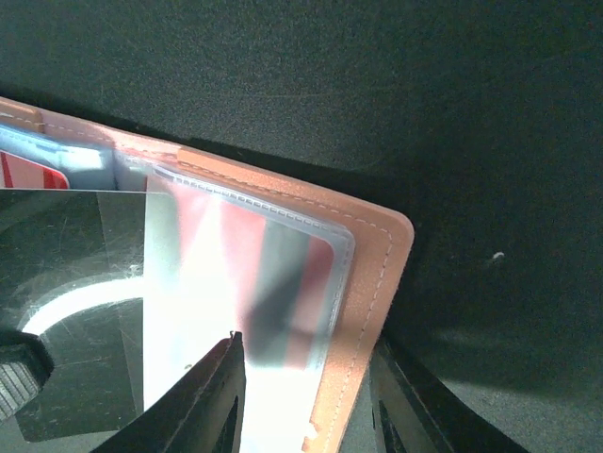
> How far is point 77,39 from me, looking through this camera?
9.0 cm
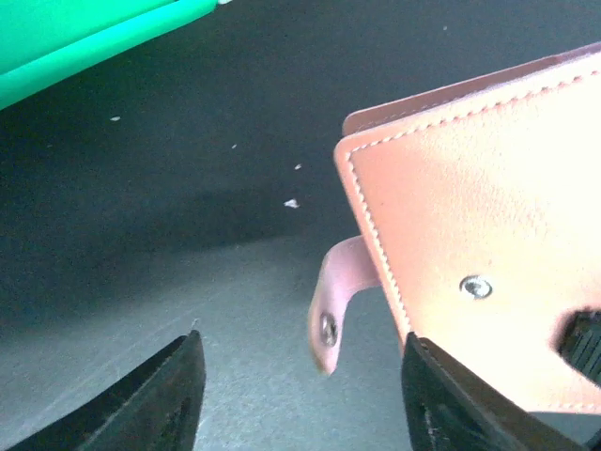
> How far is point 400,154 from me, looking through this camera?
9.0 cm
